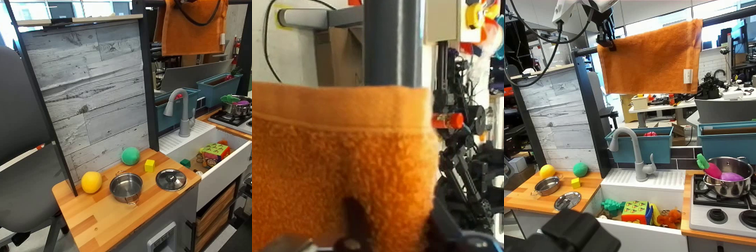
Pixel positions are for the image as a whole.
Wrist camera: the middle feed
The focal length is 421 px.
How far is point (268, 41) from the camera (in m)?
1.370
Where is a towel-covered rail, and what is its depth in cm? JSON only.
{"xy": [392, 33], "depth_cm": 14.2}
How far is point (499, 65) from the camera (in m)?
1.764
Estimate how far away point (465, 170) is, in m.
1.042
